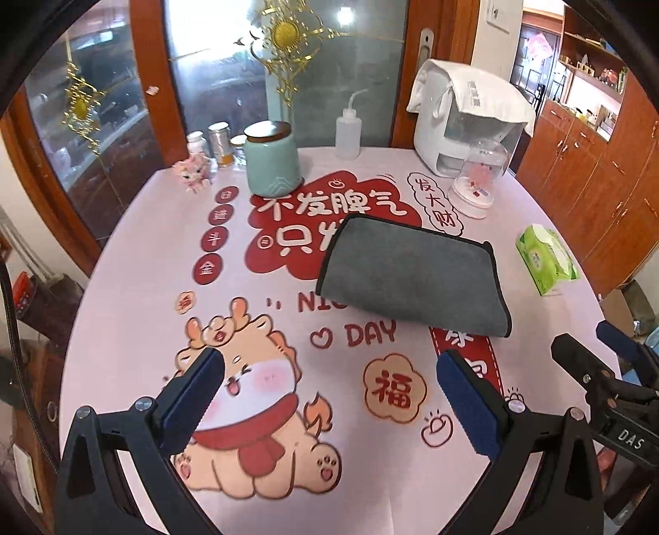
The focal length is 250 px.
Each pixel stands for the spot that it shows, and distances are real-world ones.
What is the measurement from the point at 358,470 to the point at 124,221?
0.694 m

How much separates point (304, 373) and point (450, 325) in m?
0.207

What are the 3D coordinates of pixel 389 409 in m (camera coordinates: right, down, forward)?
(0.075, 0.157, 0.270)

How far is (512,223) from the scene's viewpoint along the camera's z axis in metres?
0.481

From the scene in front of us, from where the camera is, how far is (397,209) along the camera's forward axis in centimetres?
48.1

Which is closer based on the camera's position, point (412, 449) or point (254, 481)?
point (254, 481)

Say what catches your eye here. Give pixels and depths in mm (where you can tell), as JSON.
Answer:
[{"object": "grey towel", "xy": [412, 274], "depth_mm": 372}, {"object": "white appliance", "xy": [466, 119], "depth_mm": 430}, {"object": "teal jar", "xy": [272, 161], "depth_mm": 421}, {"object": "squeeze bottle", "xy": [347, 132], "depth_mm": 537}, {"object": "glass dome", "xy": [478, 181]}]

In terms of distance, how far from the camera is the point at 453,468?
0.218 meters

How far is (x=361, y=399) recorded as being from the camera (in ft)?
0.914

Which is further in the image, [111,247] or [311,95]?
[311,95]

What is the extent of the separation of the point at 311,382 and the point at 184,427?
23.5 centimetres

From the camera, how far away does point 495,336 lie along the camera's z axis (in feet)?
1.007

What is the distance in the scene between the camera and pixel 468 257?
0.397m

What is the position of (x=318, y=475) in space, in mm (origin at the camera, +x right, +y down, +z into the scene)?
(-11, 222, 224)

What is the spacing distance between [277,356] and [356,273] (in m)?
0.157

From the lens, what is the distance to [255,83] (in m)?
0.489

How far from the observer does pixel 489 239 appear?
0.443 m
